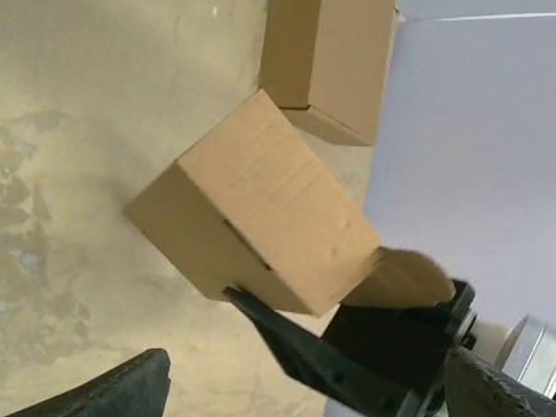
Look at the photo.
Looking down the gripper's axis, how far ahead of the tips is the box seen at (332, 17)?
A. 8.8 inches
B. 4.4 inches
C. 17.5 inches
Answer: C. 17.5 inches
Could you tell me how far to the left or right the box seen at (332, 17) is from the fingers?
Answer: Right: 0.4 inches
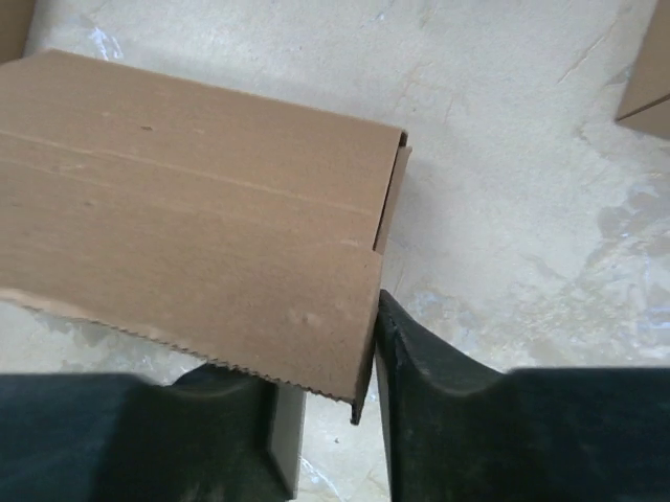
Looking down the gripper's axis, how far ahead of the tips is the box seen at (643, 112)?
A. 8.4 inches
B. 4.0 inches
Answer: B. 4.0 inches
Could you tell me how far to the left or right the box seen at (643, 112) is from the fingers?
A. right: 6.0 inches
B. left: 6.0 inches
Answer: A. right: 6.0 inches
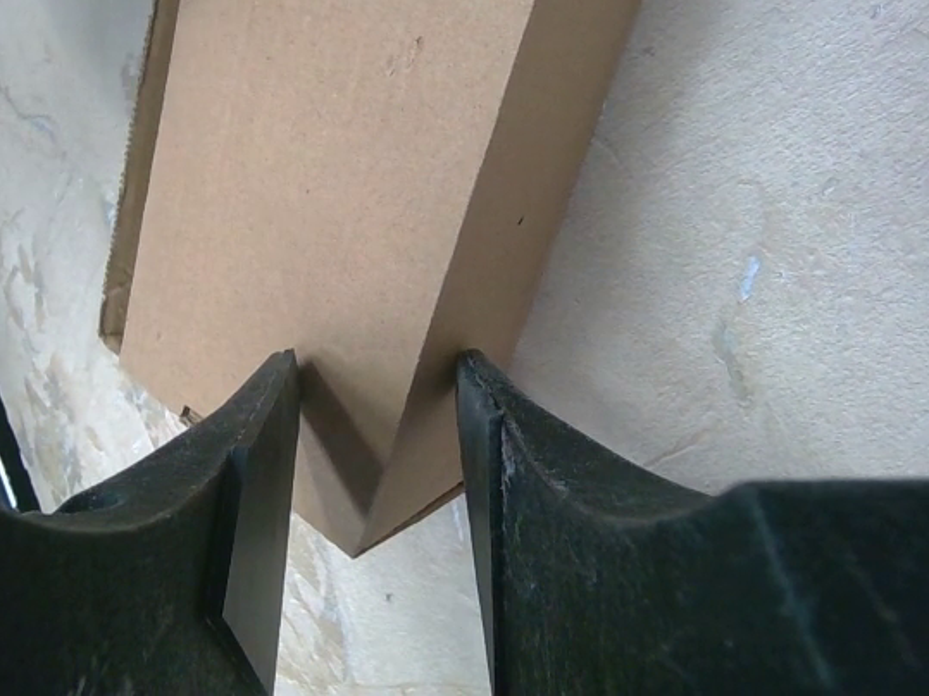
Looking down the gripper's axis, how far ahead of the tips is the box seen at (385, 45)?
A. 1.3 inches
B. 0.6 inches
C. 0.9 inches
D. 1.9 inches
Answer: A. 1.3 inches
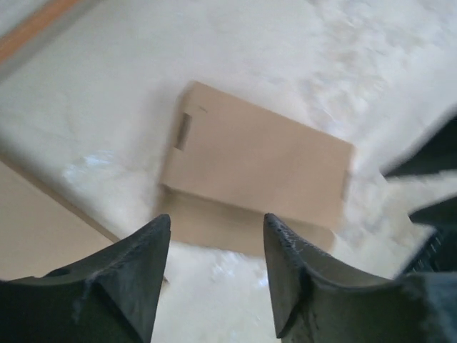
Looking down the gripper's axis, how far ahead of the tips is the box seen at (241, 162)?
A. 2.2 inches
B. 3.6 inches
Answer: B. 3.6 inches
